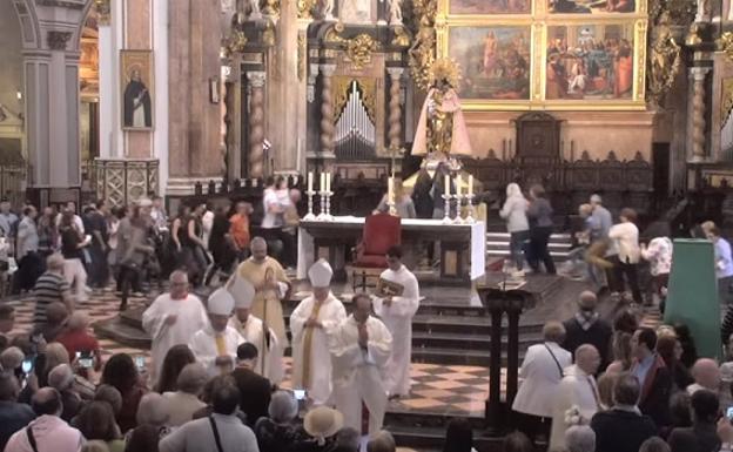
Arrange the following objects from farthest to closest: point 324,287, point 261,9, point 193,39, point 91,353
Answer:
point 261,9
point 193,39
point 324,287
point 91,353

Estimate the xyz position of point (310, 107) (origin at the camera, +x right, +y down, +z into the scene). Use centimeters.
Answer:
(-139, -295, 3169)

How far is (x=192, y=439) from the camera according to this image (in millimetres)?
6523

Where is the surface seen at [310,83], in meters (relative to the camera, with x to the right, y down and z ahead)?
(-1.38, -3.52, 31.52)

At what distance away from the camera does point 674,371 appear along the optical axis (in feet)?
30.0

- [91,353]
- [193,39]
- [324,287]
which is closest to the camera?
[91,353]

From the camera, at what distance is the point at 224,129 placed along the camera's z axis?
87.5 ft

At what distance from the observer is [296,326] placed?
11172 mm

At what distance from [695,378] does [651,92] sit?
942 inches

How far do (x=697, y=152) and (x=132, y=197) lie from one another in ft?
52.6

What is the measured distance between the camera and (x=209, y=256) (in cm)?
1822

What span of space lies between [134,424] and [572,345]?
13.3ft

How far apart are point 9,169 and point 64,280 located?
45.5ft

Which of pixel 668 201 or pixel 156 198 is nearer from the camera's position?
pixel 156 198

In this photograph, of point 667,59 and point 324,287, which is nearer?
point 324,287

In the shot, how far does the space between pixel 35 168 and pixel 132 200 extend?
13.7ft

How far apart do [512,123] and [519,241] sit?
39.5 feet

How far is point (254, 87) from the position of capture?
27.1 m

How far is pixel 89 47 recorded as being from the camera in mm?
34812

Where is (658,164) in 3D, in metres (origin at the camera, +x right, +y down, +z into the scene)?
(7.56, -1.58, 32.94)

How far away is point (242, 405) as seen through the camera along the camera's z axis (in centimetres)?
764

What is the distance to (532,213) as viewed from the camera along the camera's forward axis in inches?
785
